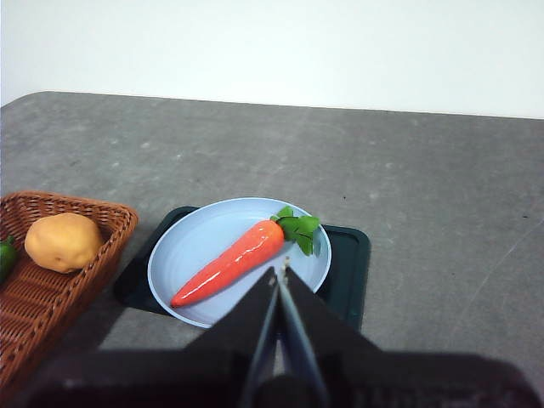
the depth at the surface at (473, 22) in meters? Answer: About 0.616 m.
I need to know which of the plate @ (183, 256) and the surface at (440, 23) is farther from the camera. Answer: That's the surface at (440, 23).
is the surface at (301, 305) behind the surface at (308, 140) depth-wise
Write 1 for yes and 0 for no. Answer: 0
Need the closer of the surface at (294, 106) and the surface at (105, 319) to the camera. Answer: The nearer one is the surface at (105, 319).
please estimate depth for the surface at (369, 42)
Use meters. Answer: Depth: 0.675 m.
